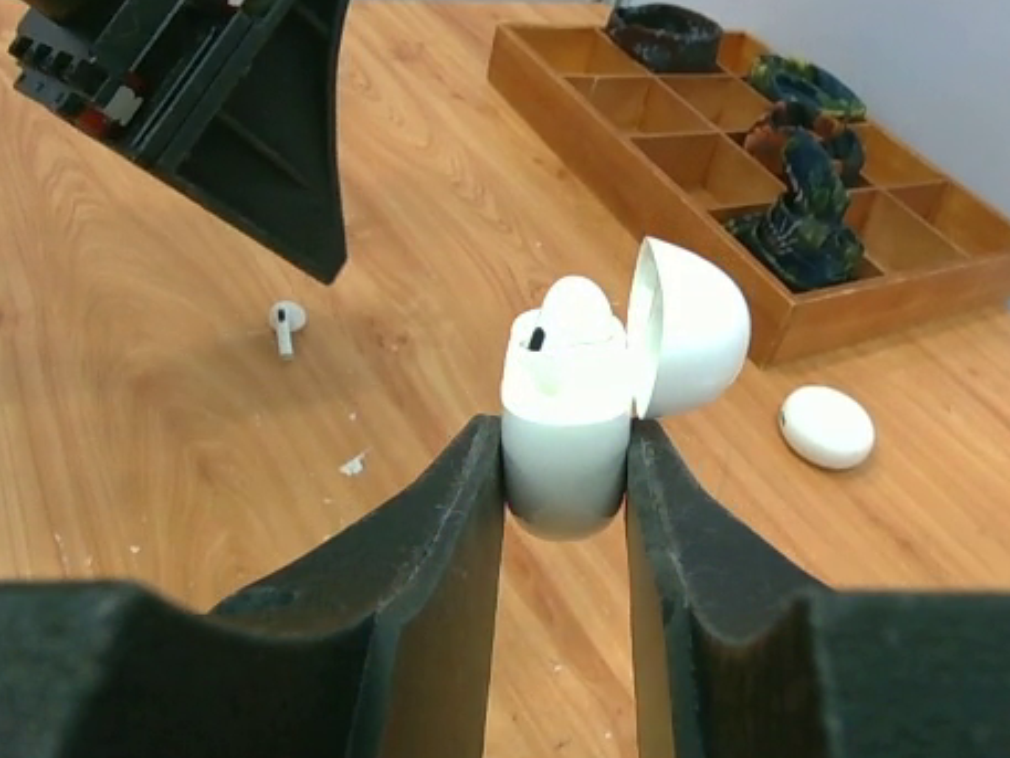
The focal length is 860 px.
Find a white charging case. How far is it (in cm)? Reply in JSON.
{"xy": [573, 398], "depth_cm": 12.7}
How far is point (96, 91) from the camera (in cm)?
22.5
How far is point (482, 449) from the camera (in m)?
0.126
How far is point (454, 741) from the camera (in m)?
0.094
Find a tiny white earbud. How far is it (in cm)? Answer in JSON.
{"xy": [288, 314], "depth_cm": 40.4}
